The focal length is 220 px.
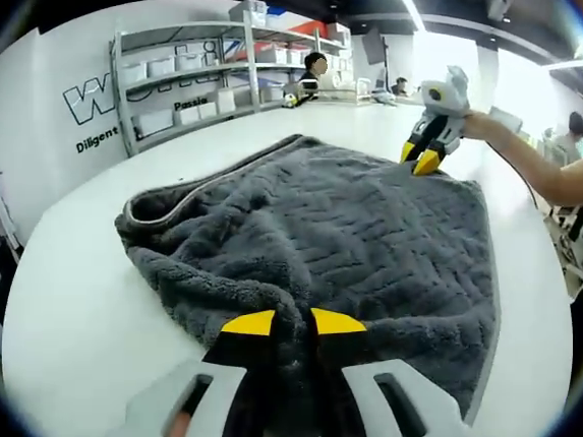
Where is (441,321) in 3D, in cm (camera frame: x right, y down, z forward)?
(8.8, 6.1, 9.4)

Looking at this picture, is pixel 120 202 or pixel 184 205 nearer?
pixel 184 205

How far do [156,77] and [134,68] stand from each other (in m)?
0.267

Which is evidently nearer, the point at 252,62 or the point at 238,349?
the point at 238,349

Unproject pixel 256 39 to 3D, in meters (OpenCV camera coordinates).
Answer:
(-0.541, -2.803, 2.477)

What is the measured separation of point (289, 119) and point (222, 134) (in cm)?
26.8

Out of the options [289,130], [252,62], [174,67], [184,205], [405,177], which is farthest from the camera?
[252,62]

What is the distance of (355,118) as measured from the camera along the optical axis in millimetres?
719

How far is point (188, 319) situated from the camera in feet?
0.363

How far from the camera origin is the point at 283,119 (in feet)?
2.588

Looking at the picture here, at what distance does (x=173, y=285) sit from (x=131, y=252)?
64 millimetres

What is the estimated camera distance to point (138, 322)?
4.81 inches

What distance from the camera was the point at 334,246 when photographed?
160mm

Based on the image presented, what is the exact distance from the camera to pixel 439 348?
0.272 feet

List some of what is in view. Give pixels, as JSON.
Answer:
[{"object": "white table", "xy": [73, 298]}]

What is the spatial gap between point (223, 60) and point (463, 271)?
330.7cm

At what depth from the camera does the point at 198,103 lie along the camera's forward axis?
2337 millimetres

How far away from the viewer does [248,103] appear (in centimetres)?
256.5
